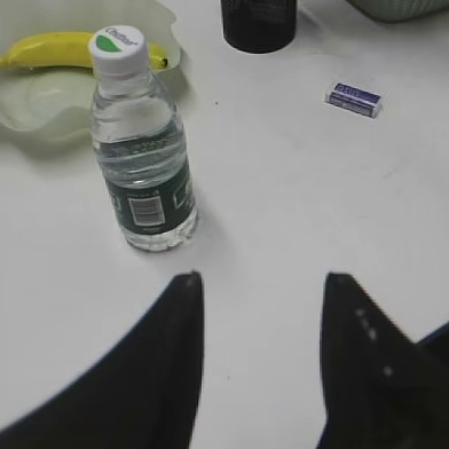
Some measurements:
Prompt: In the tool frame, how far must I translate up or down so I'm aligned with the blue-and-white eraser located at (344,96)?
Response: 2.1 inches down

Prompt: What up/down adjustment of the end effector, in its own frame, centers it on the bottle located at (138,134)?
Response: 1.1 inches down

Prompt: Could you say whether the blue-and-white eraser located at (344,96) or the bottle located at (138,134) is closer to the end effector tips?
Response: the bottle

